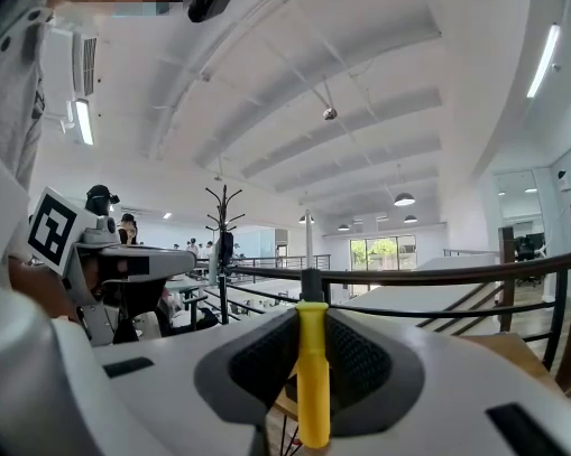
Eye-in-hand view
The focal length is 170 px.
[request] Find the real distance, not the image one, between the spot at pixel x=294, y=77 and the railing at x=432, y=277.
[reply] ~3.26 m
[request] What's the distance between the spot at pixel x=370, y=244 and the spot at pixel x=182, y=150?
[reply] 7.04 m
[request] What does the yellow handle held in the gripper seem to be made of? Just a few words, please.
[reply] Plastic, by the look of it
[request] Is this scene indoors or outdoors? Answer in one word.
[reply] Indoors
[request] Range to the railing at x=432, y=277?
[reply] Roughly 0.65 m.
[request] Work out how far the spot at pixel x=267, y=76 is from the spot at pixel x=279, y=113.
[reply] ~0.87 m
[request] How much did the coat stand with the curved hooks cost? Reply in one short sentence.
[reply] I can't tell its price from the photo.
